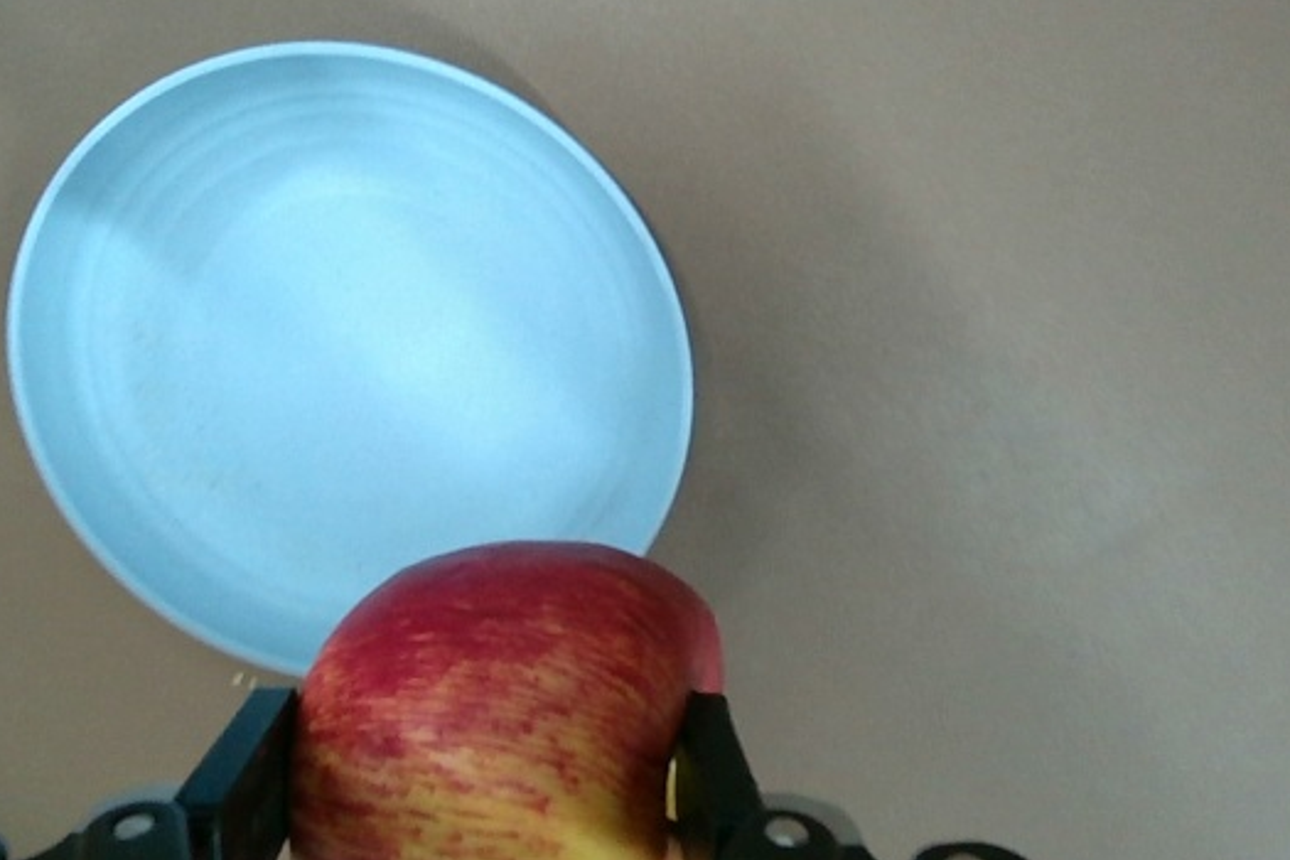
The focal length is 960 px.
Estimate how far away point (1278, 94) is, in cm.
26.4
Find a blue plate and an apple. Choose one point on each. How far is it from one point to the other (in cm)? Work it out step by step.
Blue plate: pixel (345, 325), depth ≈ 29.4 cm
Apple: pixel (492, 708), depth ≈ 12.5 cm
Gap in the image plane ≈ 8.5 cm
Depth gap = 29.4 - 12.5 = 16.9 cm
Straight-line distance = √(gap in the image plane² + depth gap²) = √(8.5² + 16.9²) = 18.9 cm
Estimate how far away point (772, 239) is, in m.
0.284
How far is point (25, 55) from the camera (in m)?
0.273
